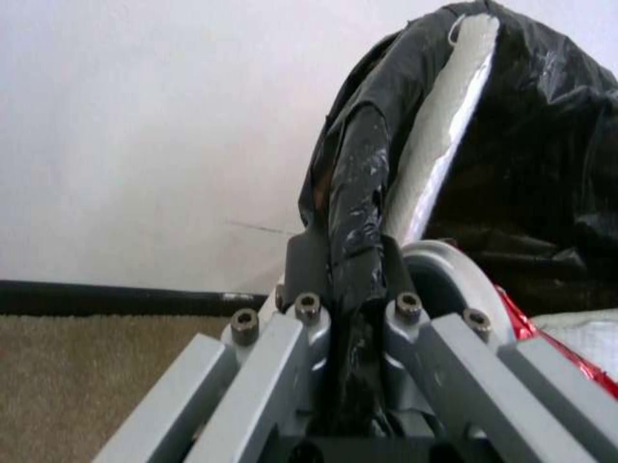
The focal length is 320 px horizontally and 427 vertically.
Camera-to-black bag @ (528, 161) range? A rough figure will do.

Approximately 180 mm

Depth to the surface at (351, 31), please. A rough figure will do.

Approximately 272 mm

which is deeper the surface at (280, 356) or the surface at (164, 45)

The surface at (164, 45)

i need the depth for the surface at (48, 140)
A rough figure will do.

Approximately 273 mm

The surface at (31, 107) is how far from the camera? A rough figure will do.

Approximately 251 mm

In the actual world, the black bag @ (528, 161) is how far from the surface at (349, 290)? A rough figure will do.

Approximately 155 mm

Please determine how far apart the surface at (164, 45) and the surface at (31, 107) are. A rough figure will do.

Approximately 116 mm

